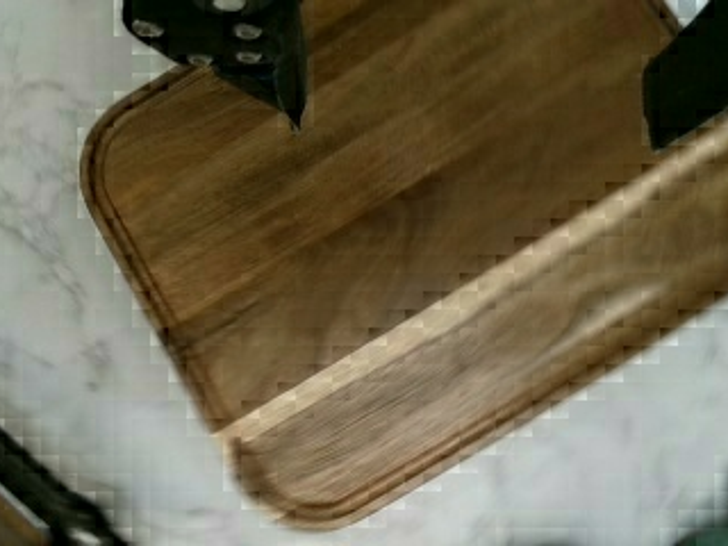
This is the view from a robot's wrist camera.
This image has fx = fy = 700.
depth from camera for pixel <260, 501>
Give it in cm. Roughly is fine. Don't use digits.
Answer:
Forty-three centimetres
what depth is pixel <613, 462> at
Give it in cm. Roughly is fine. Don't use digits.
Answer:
Forty-seven centimetres
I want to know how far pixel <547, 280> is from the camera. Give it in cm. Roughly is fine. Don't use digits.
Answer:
Forty-six centimetres
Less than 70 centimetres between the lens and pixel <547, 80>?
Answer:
Yes
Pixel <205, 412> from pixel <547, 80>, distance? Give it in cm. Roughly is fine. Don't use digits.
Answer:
Thirty-one centimetres
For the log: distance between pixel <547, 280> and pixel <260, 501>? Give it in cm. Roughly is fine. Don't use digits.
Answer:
Twenty-three centimetres
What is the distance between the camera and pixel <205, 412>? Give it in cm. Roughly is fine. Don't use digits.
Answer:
Forty-four centimetres
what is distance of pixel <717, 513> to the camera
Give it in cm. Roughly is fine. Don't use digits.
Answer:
Forty-seven centimetres
